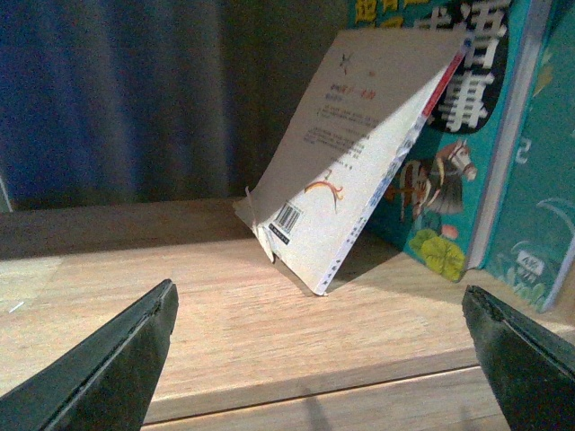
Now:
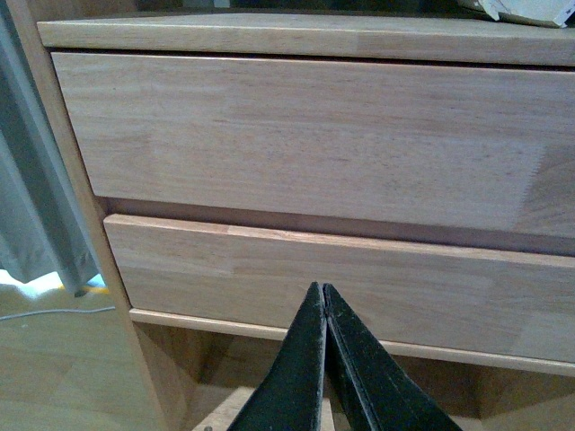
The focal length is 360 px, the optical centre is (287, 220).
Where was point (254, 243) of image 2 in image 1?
out of view
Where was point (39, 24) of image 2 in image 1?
out of view
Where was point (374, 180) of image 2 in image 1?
out of view
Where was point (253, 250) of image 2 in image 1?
out of view
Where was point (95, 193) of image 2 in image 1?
out of view
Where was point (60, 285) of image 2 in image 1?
out of view
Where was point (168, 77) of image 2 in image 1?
out of view
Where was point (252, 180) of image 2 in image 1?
out of view
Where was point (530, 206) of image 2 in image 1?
out of view
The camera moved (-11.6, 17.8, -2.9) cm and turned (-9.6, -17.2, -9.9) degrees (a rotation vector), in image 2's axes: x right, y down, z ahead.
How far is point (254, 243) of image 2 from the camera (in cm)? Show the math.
In image 1: out of view, so can't triangulate
Depth by eye ≈ 35.8 cm
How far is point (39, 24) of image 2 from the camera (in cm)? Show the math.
In image 1: out of view, so can't triangulate
Depth by eye ≈ 27.4 cm
